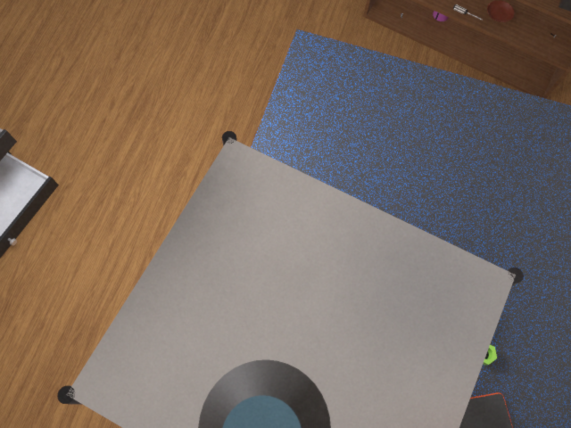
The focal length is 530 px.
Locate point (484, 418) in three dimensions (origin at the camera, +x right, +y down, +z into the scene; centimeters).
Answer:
(38.8, 40.0, 103.0)

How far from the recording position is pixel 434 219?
3.874ft

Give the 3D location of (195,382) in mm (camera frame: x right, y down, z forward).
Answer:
(-83, 155, 486)

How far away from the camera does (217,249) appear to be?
0.531 m

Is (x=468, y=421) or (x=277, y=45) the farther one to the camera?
(x=277, y=45)

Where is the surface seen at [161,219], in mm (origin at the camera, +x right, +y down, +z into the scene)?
(-494, 23, 2092)

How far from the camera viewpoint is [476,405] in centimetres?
103.8

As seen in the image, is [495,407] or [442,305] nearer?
[442,305]

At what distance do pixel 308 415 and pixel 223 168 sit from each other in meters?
0.336

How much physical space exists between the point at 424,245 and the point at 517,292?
2.303 feet

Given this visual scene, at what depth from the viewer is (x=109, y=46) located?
7.781ft

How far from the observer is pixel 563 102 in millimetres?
2335

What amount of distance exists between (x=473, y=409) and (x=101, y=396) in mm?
802

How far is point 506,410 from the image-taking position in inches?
40.78

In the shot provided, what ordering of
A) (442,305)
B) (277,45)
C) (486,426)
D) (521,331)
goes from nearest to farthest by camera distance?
(442,305) < (486,426) < (521,331) < (277,45)

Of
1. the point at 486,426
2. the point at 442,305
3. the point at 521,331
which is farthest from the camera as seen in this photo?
the point at 521,331

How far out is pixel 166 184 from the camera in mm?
2146

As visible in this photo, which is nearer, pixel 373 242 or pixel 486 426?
pixel 373 242

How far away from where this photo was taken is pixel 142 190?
2.133m

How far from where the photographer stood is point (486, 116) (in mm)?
1278

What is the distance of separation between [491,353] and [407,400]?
66.8 centimetres

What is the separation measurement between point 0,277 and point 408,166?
160.4 cm

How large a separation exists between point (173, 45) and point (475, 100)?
1.538m
